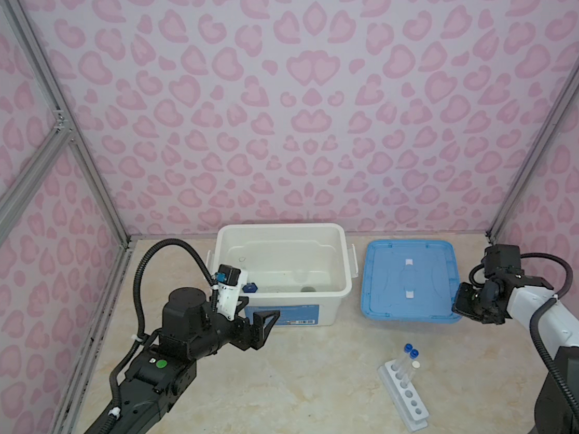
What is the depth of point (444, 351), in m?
0.97
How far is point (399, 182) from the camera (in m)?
1.12
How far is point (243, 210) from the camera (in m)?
1.19
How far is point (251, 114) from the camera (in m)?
0.97
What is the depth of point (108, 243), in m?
1.20
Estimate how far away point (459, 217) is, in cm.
121.9
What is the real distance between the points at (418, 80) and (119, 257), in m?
0.99
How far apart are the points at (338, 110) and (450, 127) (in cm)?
29.5
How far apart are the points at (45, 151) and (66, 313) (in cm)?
39.3
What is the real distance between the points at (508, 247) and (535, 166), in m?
0.46
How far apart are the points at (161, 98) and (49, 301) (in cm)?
54.8
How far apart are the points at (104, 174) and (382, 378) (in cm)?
92.2
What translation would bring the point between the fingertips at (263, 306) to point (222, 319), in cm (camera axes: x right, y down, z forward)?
-6.4, 1.2, -9.4
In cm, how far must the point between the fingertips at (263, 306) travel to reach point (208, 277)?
16.0
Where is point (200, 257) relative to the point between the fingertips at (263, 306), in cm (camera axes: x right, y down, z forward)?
-9.4, -9.4, -13.5
